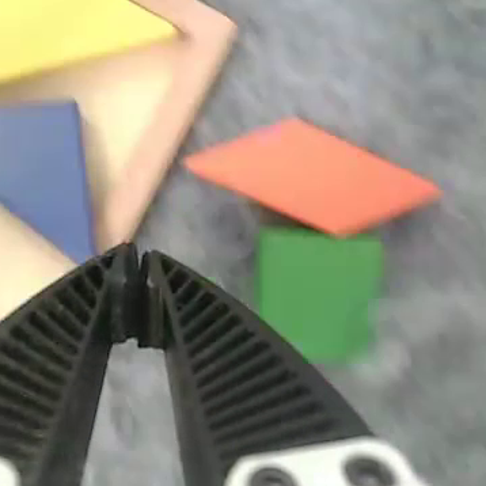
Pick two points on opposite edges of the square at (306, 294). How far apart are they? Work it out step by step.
Real size ≈ 3.4 cm
Opposite edges: (256, 289), (373, 302)
Size in pixels = √((373 - 256)² + (302 - 289)²) = 118 px
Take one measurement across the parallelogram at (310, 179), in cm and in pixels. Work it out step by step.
Real size ≈ 2.6 cm
Opposite edges: (293, 218), (331, 134)
Size in pixels = √((331 - 293)² + (218 - 134)²) = 92 px
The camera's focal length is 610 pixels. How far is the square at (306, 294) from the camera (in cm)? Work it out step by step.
Depth = focal length × real size / size in pixels = 610 × 3.4 / 118 = 17.6 cm
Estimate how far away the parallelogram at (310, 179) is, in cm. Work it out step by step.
Depth = focal length × real size / size in pixels = 610 × 2.6 / 92 = 17.2 cm
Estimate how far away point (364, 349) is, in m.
0.17
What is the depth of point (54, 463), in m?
0.08
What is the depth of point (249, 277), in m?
0.18
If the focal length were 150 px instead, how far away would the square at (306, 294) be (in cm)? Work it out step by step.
Depth = focal length × real size / size in pixels = 150 × 3.4 / 118 = 4.3 cm
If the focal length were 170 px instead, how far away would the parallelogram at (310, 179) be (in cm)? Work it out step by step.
Depth = focal length × real size / size in pixels = 170 × 2.6 / 92 = 4.8 cm
